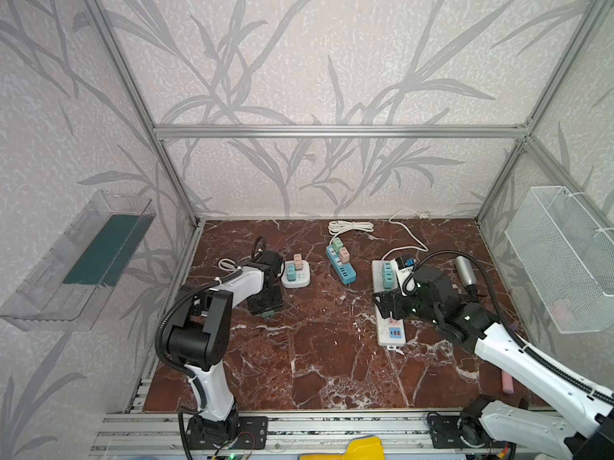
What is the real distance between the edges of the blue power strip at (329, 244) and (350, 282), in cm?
16.7
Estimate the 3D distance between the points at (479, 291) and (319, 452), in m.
0.71
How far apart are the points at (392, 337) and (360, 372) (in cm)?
13.8
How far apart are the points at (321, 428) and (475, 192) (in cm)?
101.1
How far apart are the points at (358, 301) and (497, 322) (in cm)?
50.6
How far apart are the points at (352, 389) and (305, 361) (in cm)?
15.2
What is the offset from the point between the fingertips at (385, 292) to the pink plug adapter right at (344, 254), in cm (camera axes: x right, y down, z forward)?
-9.5, -9.4, 23.3
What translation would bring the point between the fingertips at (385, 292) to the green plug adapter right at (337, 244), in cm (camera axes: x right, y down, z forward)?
-11.6, -12.9, 26.5
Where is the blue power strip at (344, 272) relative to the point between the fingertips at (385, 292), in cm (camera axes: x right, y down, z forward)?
-9.3, -3.2, 24.3
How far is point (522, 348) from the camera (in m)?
0.49
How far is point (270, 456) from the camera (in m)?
0.73
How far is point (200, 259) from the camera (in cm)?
112.0
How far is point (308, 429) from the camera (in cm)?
77.3
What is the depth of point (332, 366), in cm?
86.9
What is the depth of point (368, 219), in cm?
125.9
